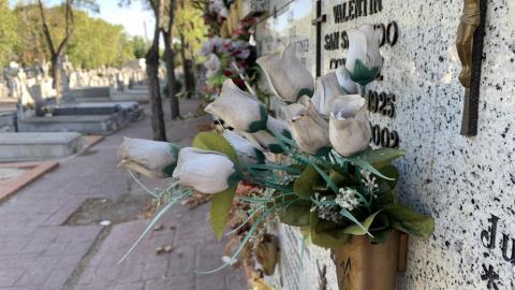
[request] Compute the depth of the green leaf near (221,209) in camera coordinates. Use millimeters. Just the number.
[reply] 819
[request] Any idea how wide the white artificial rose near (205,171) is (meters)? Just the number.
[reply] 0.048
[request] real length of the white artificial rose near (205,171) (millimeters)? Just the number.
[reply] 74
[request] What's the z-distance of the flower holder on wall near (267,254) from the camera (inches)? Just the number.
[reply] 64.2
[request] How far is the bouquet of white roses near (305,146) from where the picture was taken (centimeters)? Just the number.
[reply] 74.6
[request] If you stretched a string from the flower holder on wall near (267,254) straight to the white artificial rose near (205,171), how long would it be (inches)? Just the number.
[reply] 36.1
